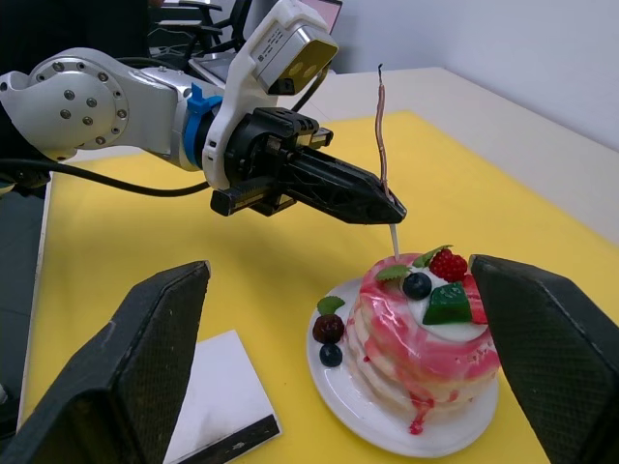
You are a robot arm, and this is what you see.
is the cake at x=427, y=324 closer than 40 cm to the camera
Yes.
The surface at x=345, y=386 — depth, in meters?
0.223 m or so.
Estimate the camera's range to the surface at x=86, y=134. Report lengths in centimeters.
Roughly 24.0 cm from the viewpoint.
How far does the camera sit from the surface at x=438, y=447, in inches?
It's roughly 8.0 in from the lens.
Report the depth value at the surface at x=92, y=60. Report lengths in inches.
8.9 in from the camera.
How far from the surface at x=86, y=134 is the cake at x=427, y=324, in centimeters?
Looks like 23.5 cm.
